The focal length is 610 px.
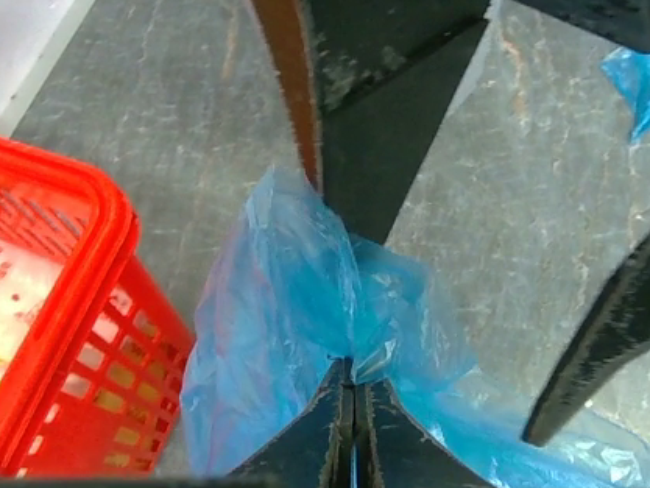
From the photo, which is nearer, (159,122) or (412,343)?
(412,343)

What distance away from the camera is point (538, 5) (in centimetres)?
13.1

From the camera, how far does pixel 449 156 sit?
1.715 feet

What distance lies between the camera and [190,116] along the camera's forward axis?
0.572 meters

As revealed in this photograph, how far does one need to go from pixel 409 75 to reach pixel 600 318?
62mm

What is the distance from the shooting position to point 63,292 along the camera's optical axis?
0.819 ft

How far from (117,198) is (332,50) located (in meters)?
0.183

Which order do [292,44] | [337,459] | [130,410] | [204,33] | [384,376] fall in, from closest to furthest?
[337,459]
[292,44]
[384,376]
[130,410]
[204,33]

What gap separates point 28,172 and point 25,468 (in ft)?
0.433

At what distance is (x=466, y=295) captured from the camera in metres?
0.474

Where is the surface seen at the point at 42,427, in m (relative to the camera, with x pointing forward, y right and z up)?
(0.277, -0.128, -0.083)

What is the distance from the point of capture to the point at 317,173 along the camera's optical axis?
125mm

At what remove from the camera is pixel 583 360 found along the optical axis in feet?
0.336

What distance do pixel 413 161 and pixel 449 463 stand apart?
83 mm

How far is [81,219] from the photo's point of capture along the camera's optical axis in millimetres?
299

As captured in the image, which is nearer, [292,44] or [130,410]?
[292,44]

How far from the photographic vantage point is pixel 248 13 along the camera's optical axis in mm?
606

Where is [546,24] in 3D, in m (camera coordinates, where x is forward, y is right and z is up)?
(0.563, 0.203, 0.201)

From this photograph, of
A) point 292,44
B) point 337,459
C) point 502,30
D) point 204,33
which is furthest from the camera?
point 204,33

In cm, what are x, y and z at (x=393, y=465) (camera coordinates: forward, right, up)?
(8.1, 0.9, -3.0)

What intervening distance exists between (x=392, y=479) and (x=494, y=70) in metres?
0.528

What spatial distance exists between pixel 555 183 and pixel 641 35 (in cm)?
40.8
